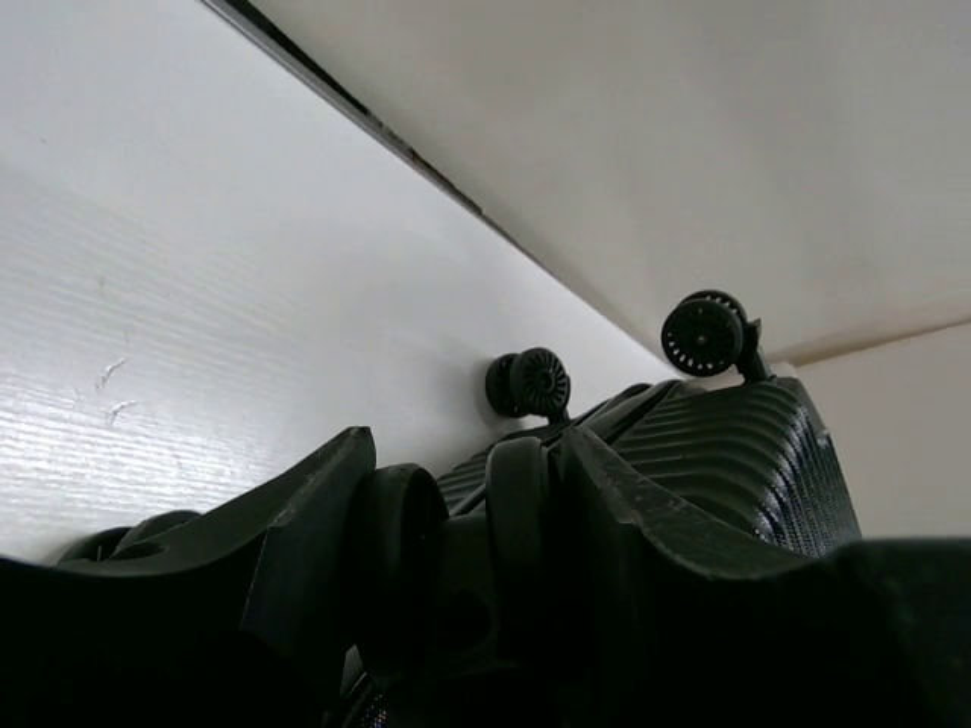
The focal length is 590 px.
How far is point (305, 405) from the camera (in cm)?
30.9
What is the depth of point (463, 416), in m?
0.413
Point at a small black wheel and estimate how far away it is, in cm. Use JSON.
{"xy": [703, 334], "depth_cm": 34.5}
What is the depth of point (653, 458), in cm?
24.3
